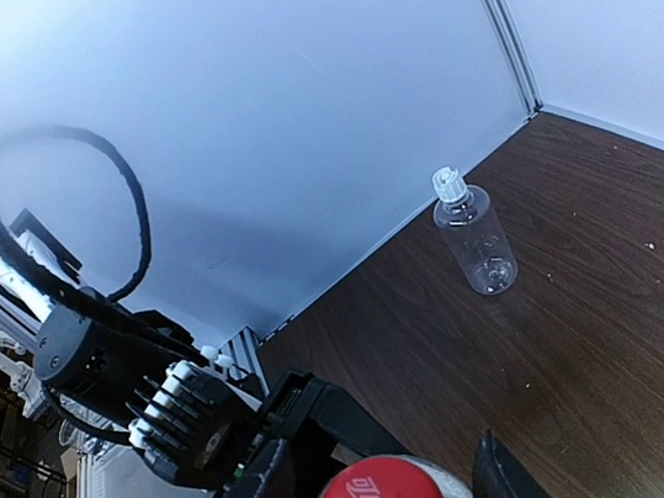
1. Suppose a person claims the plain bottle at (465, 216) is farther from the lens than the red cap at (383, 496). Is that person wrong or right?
right
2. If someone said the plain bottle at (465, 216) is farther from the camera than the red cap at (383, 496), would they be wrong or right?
right
